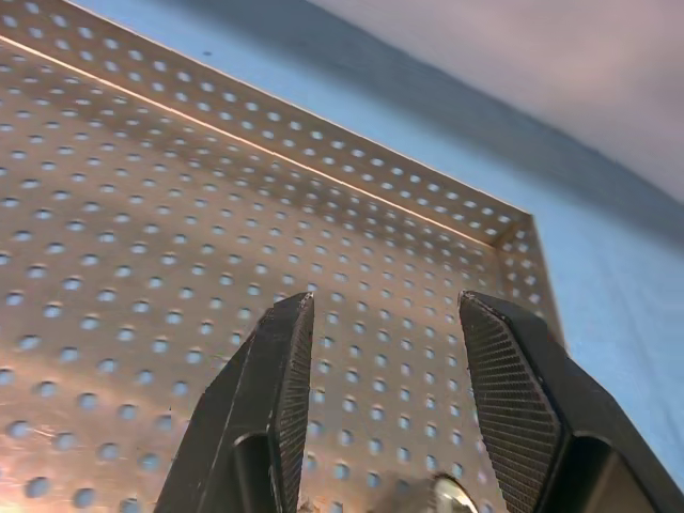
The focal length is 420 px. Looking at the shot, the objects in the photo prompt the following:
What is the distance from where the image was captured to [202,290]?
215mm

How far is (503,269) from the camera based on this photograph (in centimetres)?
30.6

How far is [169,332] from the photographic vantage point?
197mm

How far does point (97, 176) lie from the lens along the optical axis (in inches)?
8.77

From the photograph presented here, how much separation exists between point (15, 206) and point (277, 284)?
131 millimetres

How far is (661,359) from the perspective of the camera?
35.2 centimetres

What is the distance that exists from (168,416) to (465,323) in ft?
0.450

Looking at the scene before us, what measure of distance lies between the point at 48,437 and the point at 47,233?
9.6 centimetres

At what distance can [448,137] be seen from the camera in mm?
397

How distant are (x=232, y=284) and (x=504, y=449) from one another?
17.2cm

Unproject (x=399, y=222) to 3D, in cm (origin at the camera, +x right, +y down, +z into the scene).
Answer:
(4.4, -2.4, 29.8)

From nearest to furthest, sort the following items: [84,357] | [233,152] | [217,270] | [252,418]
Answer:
[252,418] < [84,357] < [217,270] < [233,152]

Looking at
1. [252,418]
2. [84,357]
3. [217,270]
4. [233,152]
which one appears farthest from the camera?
[233,152]

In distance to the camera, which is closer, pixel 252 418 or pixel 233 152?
pixel 252 418

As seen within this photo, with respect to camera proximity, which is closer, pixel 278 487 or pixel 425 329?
pixel 278 487

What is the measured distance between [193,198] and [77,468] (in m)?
0.143

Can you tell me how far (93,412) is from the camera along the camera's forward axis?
0.164m

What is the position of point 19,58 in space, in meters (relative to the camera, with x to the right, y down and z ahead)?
(-0.187, -0.117, 0.244)

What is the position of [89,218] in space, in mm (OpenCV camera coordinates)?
(-125, -20, 211)

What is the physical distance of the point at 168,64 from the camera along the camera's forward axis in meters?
0.248

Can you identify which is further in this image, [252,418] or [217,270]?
[217,270]

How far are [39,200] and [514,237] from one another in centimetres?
29.4

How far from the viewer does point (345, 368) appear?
0.219 meters
